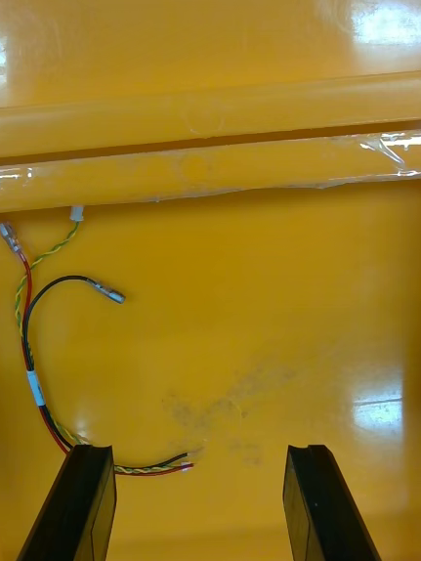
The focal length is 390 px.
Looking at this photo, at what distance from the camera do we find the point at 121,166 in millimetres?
124

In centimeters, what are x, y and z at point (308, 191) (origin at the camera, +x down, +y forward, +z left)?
(-4.5, 19.6, -5.0)

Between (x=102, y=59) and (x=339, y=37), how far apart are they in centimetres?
11.0

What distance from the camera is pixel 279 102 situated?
121mm

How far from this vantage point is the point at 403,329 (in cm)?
22.3

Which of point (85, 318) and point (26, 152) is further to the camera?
point (85, 318)

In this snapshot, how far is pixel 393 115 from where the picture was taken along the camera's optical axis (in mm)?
124

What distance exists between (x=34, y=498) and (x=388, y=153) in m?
0.274

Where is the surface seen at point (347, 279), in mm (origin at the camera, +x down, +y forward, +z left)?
(-1, 211, -74)

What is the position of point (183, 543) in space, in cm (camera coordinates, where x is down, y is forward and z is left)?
(17.7, 26.1, 1.8)

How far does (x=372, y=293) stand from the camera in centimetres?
21.5

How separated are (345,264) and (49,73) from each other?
17.4 cm

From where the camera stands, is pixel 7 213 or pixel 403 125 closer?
pixel 403 125

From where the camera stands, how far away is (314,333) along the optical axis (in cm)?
22.0

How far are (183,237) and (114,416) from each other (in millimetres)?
115

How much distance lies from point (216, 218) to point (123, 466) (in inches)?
6.42

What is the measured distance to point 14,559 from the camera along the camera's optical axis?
0.257 meters

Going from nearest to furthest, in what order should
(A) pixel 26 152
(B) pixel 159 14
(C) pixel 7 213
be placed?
(A) pixel 26 152
(B) pixel 159 14
(C) pixel 7 213

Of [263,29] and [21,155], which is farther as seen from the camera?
[263,29]

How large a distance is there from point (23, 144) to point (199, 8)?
0.347 feet

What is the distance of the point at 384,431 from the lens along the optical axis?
0.243 m

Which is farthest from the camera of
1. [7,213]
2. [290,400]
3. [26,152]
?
[290,400]

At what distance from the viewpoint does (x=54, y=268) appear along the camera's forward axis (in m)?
0.200
